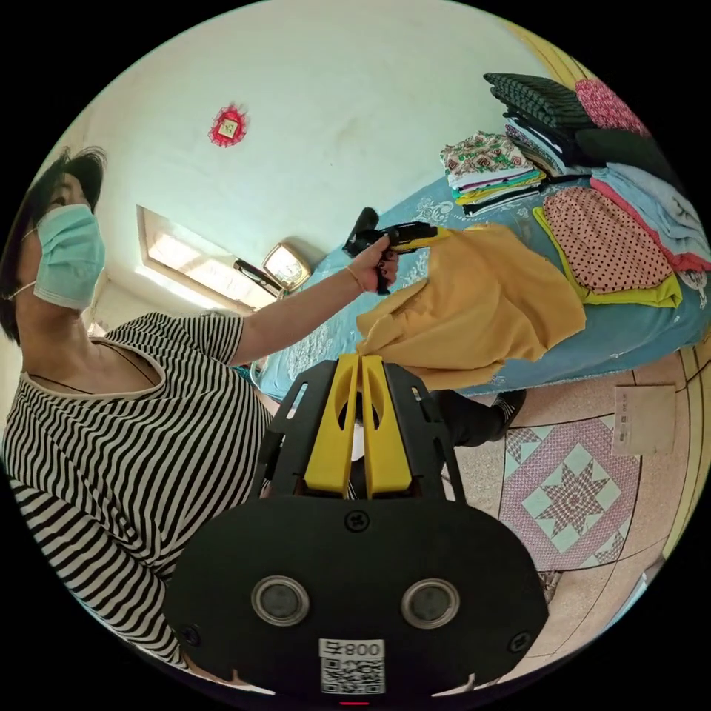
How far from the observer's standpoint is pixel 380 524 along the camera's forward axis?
0.04m

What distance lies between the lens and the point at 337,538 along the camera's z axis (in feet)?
0.13

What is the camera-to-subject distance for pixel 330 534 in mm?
41

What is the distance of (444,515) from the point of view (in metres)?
0.04

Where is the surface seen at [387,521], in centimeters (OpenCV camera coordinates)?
(0.8, 4.2, 4.4)

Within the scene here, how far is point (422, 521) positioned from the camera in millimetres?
43

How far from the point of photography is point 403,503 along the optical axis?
4.8 cm

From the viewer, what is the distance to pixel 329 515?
0.04 meters

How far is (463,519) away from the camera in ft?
0.14

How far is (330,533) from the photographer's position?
41mm
